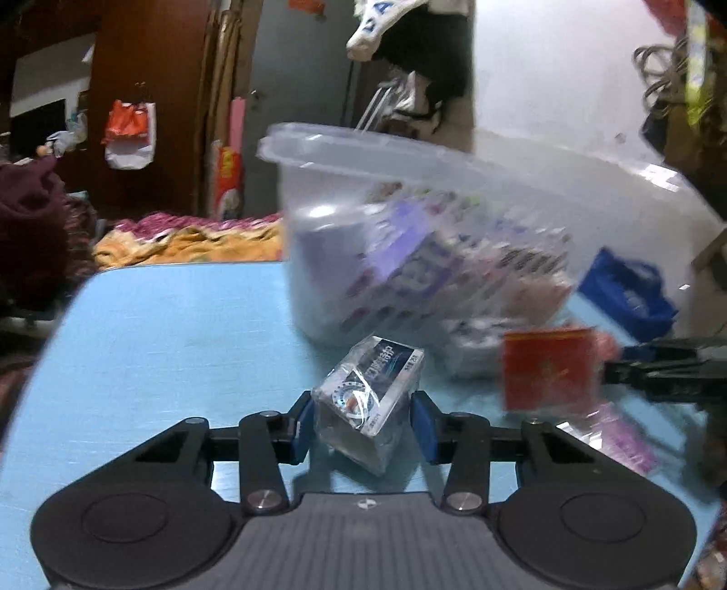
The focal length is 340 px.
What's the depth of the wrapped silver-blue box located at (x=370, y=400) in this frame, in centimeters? 13.1cm
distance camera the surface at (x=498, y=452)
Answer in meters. 0.092m
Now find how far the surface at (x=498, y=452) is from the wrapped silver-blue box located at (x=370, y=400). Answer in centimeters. 5.5cm
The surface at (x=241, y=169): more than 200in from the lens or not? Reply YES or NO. NO
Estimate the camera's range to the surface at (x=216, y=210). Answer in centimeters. 213.2cm
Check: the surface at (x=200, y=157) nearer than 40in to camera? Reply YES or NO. NO
